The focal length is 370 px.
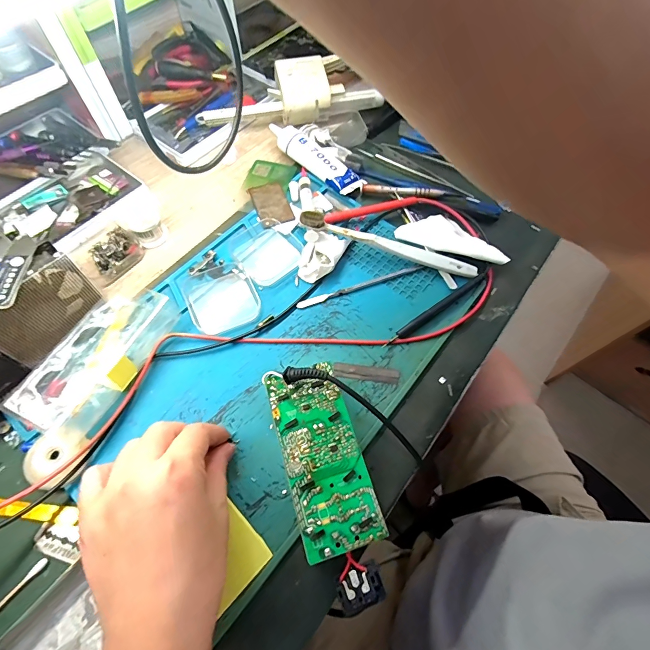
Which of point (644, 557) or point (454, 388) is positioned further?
point (454, 388)

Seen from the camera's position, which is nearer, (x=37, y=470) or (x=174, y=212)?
(x=37, y=470)

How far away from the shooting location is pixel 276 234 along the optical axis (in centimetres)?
39.3

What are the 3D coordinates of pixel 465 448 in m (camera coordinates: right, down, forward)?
(0.237, 0.208, 0.620)

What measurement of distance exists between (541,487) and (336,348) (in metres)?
0.38

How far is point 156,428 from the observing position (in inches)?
9.95

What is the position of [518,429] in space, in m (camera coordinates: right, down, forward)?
(0.301, 0.163, 0.571)

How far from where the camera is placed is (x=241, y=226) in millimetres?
398

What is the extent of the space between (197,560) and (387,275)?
0.28m

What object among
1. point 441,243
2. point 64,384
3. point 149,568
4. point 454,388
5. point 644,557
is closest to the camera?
point 149,568

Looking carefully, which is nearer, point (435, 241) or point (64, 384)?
point (64, 384)

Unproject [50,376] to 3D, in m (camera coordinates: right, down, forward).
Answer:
(-0.211, 0.039, 0.282)

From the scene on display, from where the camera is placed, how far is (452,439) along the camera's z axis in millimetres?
675

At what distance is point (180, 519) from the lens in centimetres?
19.8

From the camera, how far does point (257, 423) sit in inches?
11.99

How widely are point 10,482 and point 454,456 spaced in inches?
23.47

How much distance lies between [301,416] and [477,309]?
20.1 cm

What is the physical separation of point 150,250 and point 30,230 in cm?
13.1

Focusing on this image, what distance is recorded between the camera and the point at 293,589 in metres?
0.26

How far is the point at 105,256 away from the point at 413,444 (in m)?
0.34

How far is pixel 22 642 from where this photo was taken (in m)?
0.24

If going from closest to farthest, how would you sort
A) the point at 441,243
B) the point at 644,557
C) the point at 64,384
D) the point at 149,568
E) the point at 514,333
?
the point at 149,568, the point at 644,557, the point at 64,384, the point at 441,243, the point at 514,333

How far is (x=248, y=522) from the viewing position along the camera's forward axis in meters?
0.27
